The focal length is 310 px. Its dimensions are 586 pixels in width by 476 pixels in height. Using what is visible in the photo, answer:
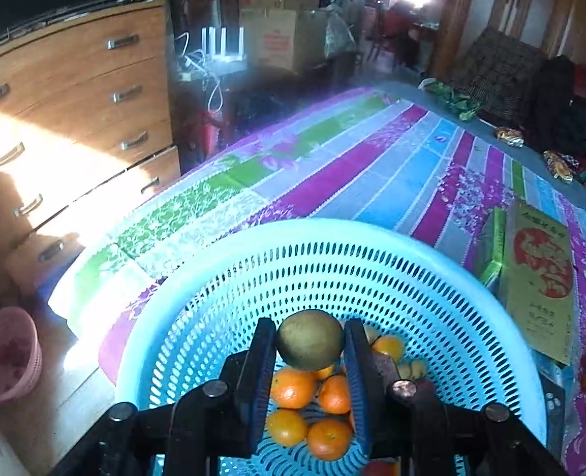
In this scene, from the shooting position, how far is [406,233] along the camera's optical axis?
0.488 m

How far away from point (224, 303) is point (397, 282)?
185 millimetres

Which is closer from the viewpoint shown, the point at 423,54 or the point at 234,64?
the point at 234,64

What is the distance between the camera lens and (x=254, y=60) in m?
1.400

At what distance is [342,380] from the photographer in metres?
0.270

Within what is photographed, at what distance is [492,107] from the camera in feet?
4.886

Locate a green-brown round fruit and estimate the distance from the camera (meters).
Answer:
(310, 339), 0.107 meters

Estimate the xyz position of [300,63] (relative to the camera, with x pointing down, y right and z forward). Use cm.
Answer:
(-90.5, 2.9, 144.0)

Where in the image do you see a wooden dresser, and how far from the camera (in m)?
(56, 135), 0.682 m

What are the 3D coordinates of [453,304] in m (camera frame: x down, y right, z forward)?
(0.068, 0.169, 0.294)

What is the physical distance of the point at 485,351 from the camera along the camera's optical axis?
10.19 inches

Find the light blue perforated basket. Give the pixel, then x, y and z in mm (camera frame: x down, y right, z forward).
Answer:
[219, 298], at (54, -66, 271)

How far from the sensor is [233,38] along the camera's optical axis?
3.859ft

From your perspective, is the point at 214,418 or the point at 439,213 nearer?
the point at 214,418

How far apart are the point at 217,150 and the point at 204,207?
95.7 cm

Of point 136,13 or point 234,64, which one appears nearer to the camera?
point 136,13

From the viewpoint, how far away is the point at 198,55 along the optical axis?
1.068 meters

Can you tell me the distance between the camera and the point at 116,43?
689mm

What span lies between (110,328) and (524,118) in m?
2.006

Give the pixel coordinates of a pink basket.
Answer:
[8, 361]

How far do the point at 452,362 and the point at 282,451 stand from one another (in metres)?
0.202
